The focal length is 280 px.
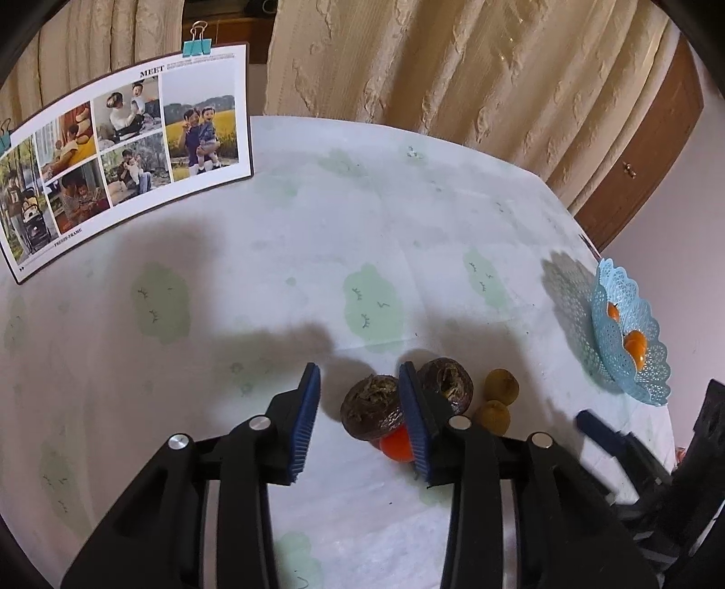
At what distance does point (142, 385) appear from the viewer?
0.13 metres

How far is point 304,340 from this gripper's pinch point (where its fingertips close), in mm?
55

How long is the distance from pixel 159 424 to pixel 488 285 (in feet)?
0.93

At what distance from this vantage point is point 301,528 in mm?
108

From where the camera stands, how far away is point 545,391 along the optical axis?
0.632 feet

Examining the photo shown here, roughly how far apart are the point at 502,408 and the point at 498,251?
0.609 feet

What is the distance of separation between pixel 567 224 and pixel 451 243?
34.5 cm

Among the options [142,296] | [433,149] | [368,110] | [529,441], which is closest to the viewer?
[529,441]

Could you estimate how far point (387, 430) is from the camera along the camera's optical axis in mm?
129

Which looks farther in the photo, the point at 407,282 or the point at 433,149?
the point at 433,149

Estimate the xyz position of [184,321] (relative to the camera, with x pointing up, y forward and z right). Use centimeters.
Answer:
(-1.5, 15.7, -11.5)

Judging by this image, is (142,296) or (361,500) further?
(142,296)

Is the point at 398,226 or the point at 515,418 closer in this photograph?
the point at 515,418

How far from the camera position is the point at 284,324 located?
175mm

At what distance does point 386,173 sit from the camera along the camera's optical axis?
0.30 m

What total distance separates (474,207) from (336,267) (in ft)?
0.70

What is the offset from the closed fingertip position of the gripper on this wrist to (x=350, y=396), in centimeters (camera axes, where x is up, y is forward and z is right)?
(-1.6, 1.0, -0.4)

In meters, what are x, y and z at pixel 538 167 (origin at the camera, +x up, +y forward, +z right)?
(0.434, 0.709, 0.595)

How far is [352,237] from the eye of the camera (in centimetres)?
23.3

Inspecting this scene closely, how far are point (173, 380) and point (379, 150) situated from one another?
344 mm

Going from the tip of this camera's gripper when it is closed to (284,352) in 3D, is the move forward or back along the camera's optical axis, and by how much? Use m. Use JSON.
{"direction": "forward", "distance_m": 0.035}

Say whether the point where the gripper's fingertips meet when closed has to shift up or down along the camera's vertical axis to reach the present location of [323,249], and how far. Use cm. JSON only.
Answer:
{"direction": "up", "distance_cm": 7.4}

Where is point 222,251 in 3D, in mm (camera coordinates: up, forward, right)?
(37, 194, -105)

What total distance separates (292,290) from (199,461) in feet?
0.46

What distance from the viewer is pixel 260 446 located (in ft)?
0.22

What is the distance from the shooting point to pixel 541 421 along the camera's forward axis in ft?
0.58

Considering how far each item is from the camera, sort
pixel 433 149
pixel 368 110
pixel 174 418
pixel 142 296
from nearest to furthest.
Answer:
pixel 174 418
pixel 142 296
pixel 433 149
pixel 368 110
